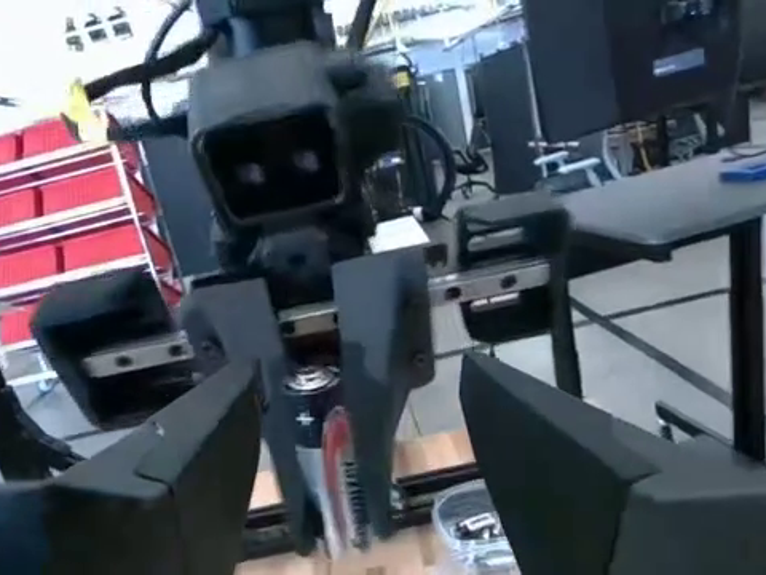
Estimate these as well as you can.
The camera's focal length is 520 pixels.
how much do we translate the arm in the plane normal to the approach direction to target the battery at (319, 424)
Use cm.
left: 1.0 cm, down: 4.3 cm
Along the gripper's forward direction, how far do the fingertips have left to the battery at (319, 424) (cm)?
4.3 cm
